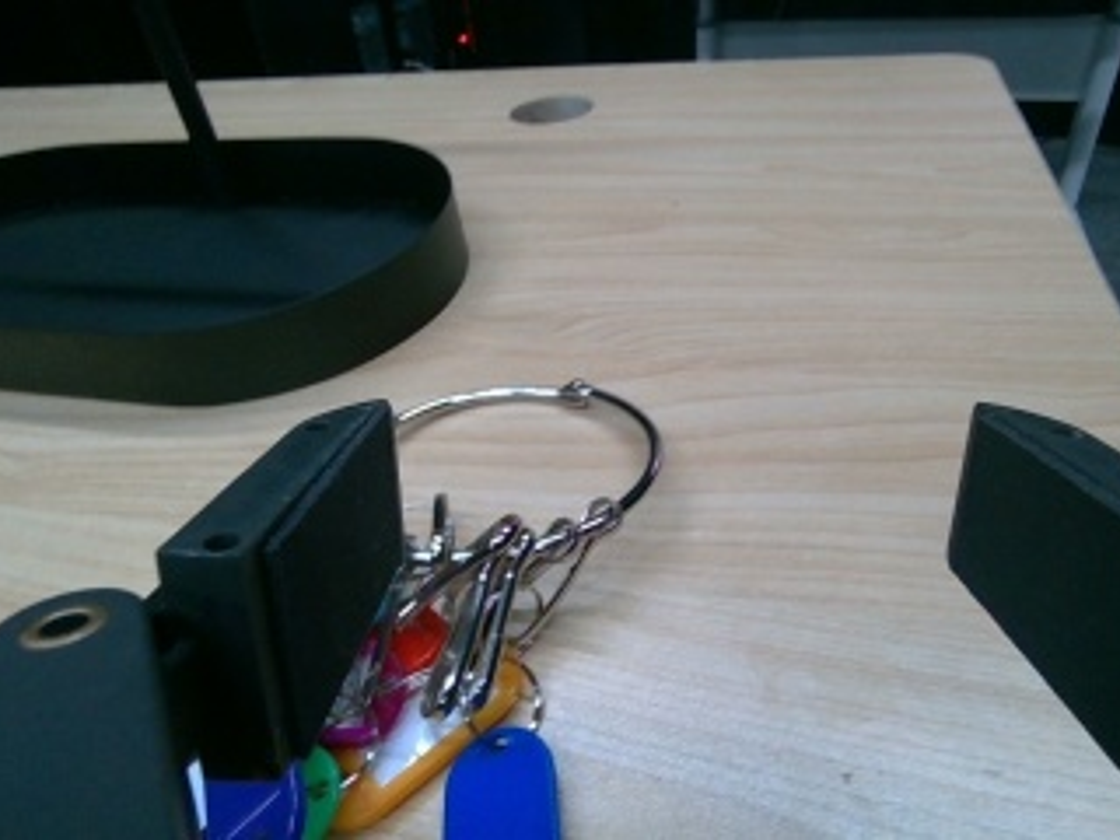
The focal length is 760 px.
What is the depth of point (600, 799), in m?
0.141
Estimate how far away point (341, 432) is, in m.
0.086
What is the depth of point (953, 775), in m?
0.138
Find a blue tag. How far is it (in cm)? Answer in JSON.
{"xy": [498, 785], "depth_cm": 13.9}
